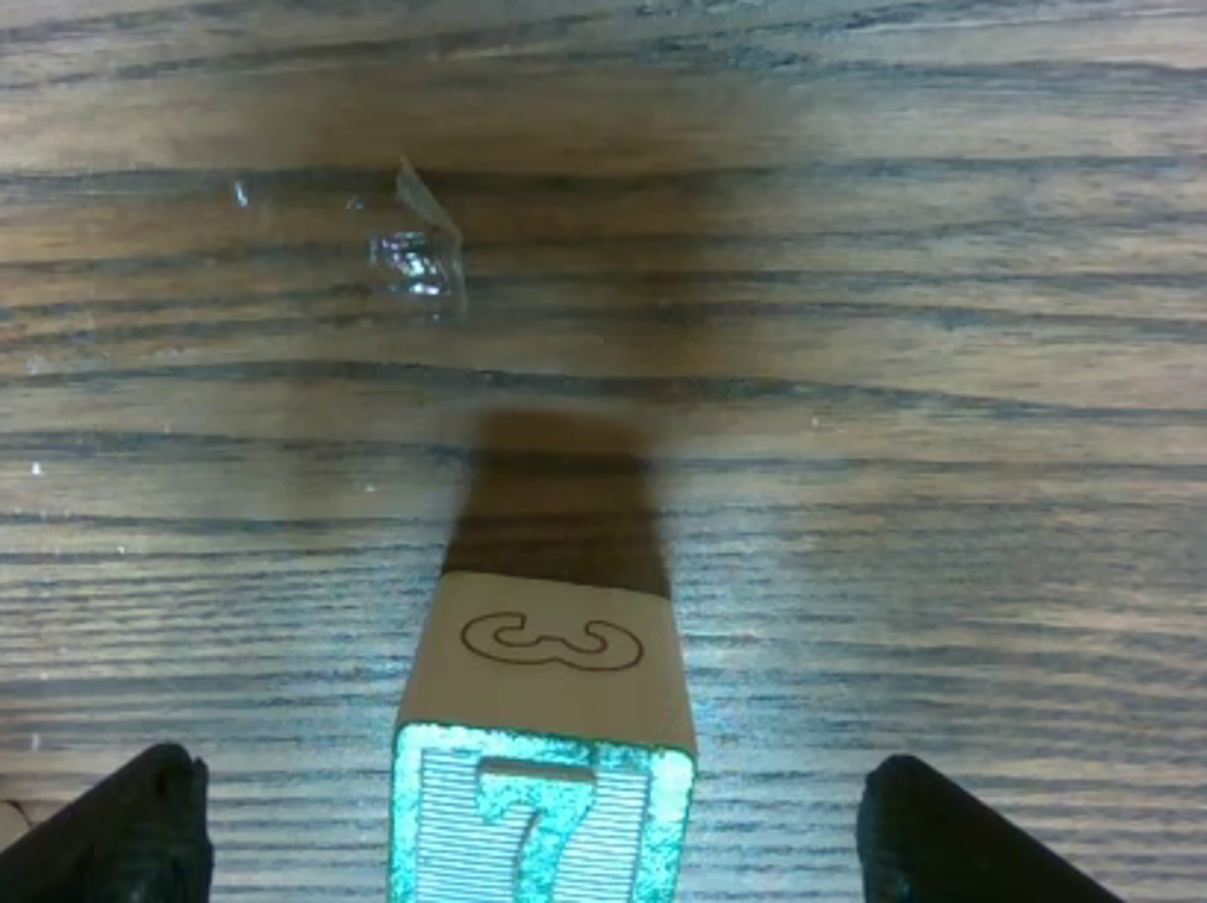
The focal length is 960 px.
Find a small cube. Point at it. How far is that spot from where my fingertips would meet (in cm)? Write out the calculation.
Where the fingertips would meet: at (555, 803), depth ≈ 9.5 cm
Small cube: at (543, 725), depth ≈ 9.1 cm
Ahead = object depth − fingertip depth = 9.1 − 9.5 = -0.4 cm
Right of the fingertips ≈ -0.1 cm
Down from the fingertips ≈ -0.9 cm
Distance = √(ahead² + right² + down²) = √((-0.4)² + (-0.1)² + (-0.9)²) = 1.0 cm
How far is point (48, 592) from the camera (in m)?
0.122
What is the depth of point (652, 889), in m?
0.094
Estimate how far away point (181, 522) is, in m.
0.118
